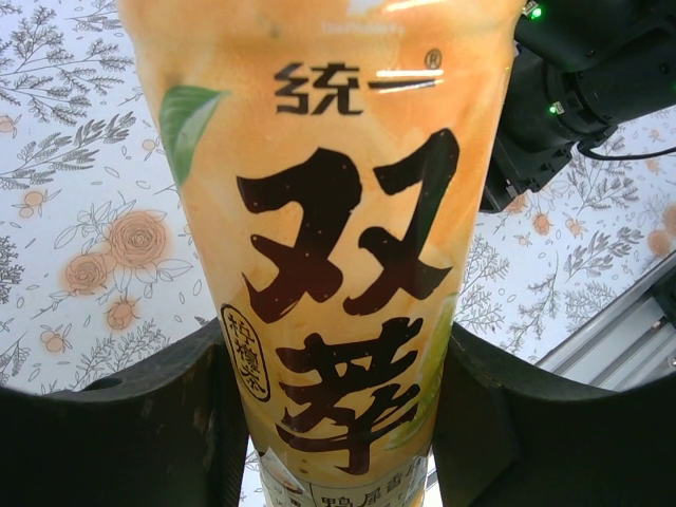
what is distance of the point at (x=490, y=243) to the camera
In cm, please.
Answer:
38
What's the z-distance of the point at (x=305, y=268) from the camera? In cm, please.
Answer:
6
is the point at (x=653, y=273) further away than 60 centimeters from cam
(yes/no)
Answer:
no
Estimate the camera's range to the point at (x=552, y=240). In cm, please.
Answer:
40
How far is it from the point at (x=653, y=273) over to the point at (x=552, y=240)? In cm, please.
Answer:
12
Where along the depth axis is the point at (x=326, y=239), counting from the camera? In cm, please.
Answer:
6
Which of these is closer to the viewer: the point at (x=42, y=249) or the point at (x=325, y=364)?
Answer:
point at (x=325, y=364)
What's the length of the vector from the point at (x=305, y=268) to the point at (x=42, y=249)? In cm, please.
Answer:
31
